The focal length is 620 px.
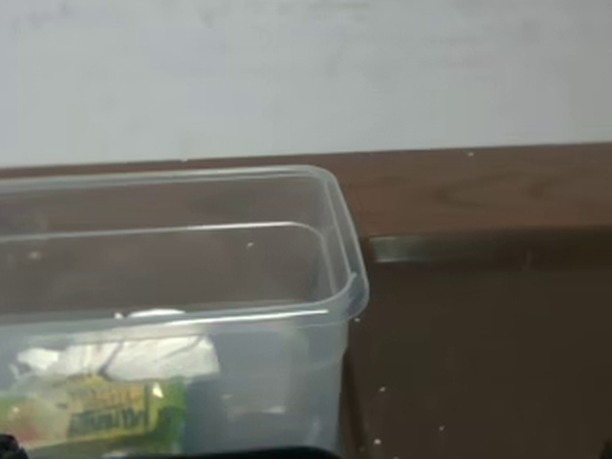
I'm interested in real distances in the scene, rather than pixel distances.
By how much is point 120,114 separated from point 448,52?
31.8 centimetres

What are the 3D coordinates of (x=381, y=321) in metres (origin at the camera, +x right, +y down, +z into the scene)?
(0.048, 0.058, 0.386)

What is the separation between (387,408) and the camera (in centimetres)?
32.1

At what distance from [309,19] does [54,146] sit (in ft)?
0.897

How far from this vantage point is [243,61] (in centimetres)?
57.8

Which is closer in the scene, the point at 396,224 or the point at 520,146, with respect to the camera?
the point at 396,224

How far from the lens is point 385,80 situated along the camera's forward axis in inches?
23.52

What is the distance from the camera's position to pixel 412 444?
30.0 cm

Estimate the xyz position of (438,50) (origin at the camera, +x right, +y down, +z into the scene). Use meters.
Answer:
(0.126, -0.170, 0.590)

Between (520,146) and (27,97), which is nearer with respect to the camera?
(27,97)

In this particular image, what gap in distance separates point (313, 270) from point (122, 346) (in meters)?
0.147

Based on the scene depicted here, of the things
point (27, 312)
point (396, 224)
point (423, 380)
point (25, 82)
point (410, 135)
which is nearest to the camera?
point (423, 380)

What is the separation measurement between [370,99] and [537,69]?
0.167 meters

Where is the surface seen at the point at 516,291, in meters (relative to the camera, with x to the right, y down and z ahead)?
(0.142, 0.042, 0.412)

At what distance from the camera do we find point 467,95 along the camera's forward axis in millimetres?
612

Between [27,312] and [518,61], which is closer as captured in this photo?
[27,312]

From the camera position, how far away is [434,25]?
0.578 m

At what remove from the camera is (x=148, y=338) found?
0.231 metres

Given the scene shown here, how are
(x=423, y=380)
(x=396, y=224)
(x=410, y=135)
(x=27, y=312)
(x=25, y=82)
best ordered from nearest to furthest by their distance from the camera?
(x=423, y=380), (x=27, y=312), (x=396, y=224), (x=25, y=82), (x=410, y=135)

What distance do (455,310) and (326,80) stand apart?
288 millimetres

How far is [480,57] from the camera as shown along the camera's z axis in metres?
0.596

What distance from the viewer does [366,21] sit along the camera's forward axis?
1.875 feet

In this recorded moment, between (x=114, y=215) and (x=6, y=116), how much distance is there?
1.032ft
